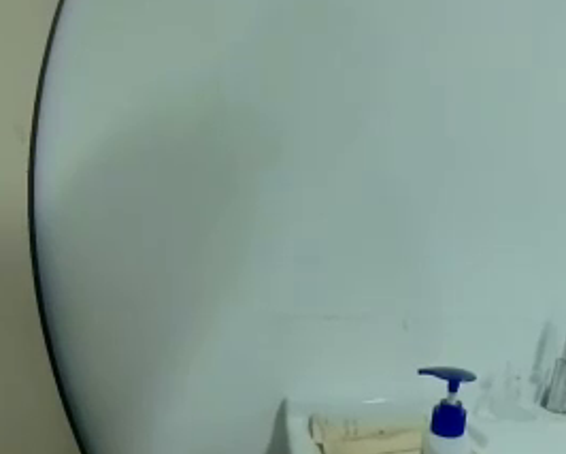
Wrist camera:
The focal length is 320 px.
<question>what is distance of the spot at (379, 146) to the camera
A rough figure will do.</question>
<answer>19in</answer>
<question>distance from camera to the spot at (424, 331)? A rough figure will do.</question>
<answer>18in</answer>
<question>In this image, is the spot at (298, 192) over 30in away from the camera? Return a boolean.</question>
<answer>false</answer>
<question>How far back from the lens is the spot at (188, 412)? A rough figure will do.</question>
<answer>17in</answer>
